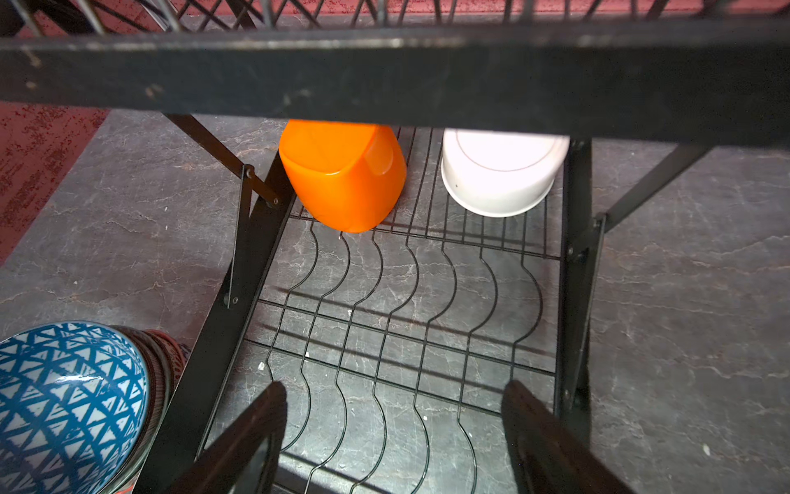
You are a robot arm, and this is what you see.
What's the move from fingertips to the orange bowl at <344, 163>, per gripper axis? 1.5 inches to the left; 1.6 inches up; 6.4 inches forward
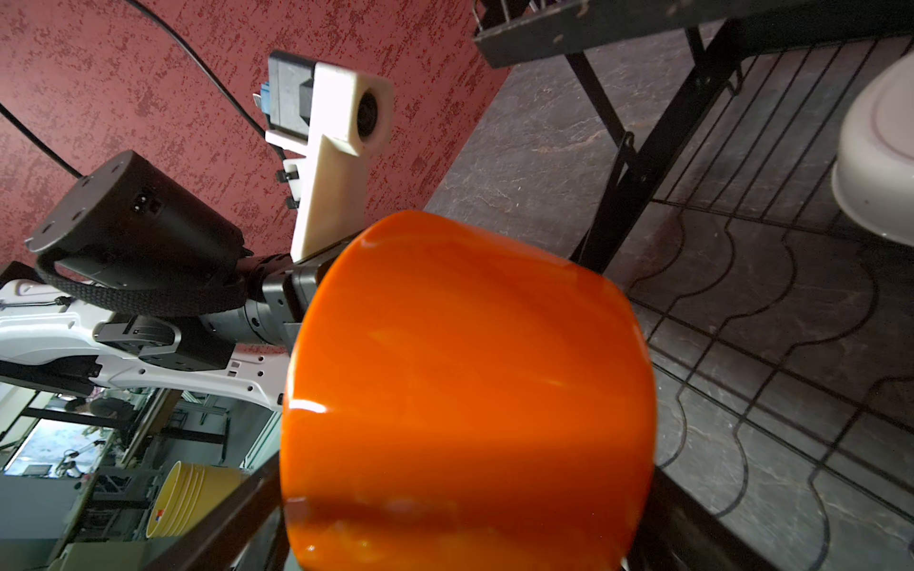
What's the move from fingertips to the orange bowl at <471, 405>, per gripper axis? 0.1 inches to the right; 1.6 inches up; 0.7 inches back
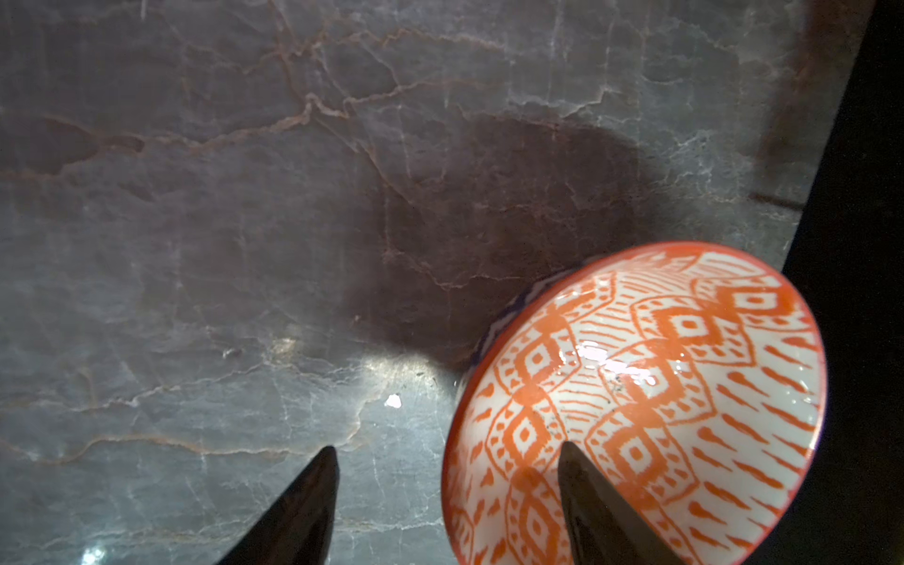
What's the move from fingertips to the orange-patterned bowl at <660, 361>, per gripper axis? 3.4 inches to the right; 0.1 inches up; 1.5 inches forward
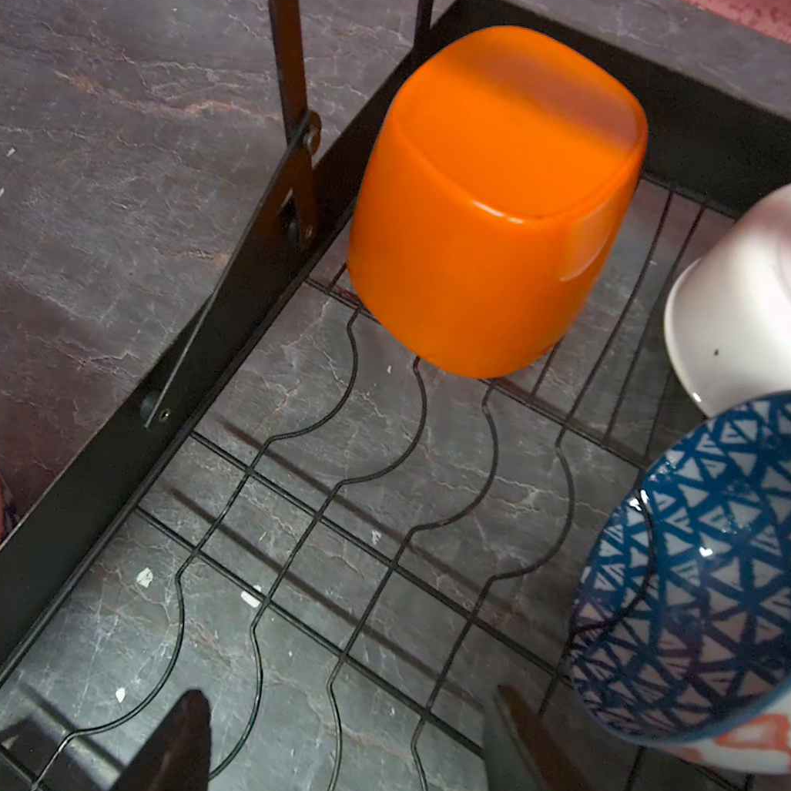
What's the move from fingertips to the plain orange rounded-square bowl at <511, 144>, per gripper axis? 2.3 inches to the right; 3.5 inches up; 5.5 inches forward
